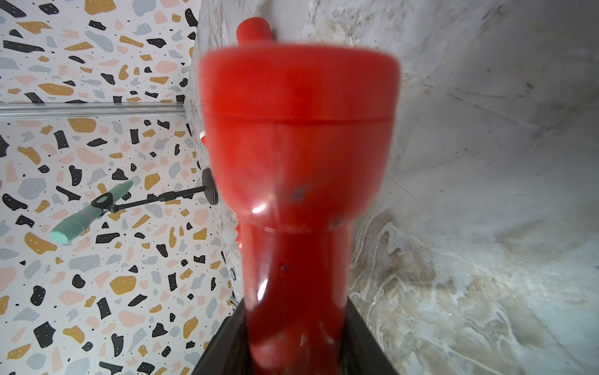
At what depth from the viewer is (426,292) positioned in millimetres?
181

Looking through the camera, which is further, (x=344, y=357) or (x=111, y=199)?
(x=111, y=199)

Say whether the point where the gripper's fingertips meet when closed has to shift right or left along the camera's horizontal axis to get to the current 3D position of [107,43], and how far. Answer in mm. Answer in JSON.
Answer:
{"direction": "left", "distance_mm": 467}

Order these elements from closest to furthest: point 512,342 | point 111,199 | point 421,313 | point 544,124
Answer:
point 544,124 → point 512,342 → point 421,313 → point 111,199

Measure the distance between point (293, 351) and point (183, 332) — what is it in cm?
87.5

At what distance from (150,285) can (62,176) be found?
16.22 inches

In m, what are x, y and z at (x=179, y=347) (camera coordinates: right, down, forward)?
(-0.396, 0.512, 0.717)

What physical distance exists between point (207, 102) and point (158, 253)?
2.781ft

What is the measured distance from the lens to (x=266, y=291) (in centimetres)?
6.7

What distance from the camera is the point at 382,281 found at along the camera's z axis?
21.6 centimetres

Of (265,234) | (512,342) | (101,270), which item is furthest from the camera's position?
(101,270)

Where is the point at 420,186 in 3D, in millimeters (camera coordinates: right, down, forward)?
(101, 0, 168)

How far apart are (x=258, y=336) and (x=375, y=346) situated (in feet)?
0.127

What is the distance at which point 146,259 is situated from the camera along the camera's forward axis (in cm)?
71.3

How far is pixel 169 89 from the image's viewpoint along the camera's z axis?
739 millimetres

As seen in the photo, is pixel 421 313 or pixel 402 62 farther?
pixel 421 313

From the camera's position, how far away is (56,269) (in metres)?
0.604

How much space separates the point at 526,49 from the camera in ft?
0.365

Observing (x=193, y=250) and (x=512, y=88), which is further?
(x=193, y=250)

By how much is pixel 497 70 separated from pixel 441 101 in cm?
3.0

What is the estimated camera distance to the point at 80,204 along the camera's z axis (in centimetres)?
65.4

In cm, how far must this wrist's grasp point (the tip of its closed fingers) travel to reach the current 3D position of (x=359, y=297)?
18.5

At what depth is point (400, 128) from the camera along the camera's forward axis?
0.562 feet

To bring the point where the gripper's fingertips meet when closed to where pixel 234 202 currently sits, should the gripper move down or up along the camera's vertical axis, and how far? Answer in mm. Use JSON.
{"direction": "up", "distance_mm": 46}

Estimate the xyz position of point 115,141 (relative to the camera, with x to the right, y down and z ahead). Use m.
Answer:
(-0.622, -0.145, 0.725)

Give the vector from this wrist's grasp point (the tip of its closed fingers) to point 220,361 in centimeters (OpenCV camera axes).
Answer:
(-2.2, -0.3, -3.4)

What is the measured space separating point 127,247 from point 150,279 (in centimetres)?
12.6
